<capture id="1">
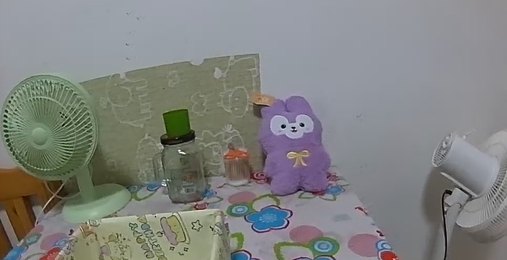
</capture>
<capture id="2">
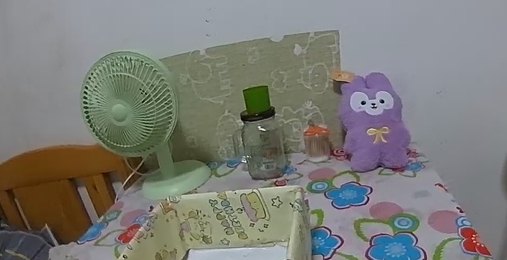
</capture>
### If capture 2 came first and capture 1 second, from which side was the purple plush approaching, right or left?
Right

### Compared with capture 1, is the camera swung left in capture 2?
Yes

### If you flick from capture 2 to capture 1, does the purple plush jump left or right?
Left

